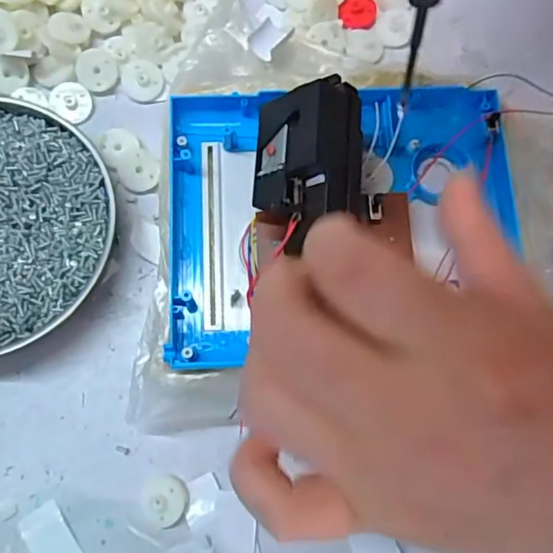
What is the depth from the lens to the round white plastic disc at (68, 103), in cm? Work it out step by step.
Opposite edges: (49, 103), (94, 103)
Physical size across the view ~ 2.6 cm
Size in pixels = 94 - 49 = 45 px
Focal length ~ 540 px
Distance = focal length * physical size / size in pixels = 540 * 2.6 / 45 = 31.2 cm
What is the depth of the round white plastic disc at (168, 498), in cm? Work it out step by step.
Opposite edges: (166, 474), (165, 529)
Physical size across the view ~ 2.6 cm
Size in pixels = sqrt((166 - 165)**2 + (529 - 474)**2) = 55 px
Distance = focal length * physical size / size in pixels = 540 * 2.6 / 55 = 25.5 cm
